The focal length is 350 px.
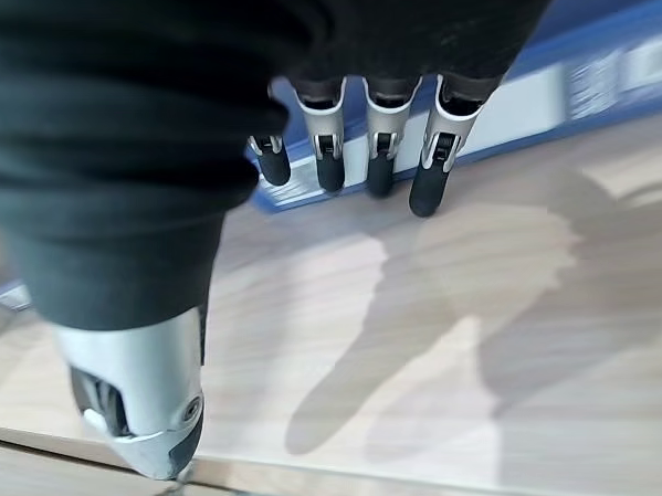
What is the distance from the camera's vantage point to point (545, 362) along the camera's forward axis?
12.1cm

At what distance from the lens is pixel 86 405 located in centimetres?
7.3

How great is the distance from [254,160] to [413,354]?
0.411 feet

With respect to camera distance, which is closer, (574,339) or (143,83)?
(143,83)

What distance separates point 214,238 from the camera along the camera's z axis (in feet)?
0.225

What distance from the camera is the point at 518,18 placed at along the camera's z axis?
0.070 metres

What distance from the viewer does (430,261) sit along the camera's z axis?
0.552 feet

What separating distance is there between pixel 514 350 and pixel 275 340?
0.116 meters

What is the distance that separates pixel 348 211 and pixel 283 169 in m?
0.054

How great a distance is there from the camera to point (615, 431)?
103mm

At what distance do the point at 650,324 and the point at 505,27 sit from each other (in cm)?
10.4

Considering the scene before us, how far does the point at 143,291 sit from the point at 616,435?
13.2 cm

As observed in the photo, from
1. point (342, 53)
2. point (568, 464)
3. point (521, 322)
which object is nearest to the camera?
point (342, 53)

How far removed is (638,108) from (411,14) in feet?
0.475

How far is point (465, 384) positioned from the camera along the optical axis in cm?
13.0

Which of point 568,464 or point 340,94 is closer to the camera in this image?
point 568,464

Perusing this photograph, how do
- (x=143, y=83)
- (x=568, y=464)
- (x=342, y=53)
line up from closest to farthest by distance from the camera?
1. (x=143, y=83)
2. (x=342, y=53)
3. (x=568, y=464)

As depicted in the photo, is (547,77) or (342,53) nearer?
(342,53)

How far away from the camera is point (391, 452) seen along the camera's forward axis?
128mm

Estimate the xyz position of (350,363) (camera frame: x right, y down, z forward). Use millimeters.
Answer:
(9, 53, 158)

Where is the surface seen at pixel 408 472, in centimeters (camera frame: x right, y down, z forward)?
(2.7, 7.9, 12.2)

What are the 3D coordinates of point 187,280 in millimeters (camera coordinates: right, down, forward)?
(-27, 6, 65)

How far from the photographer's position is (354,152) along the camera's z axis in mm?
192
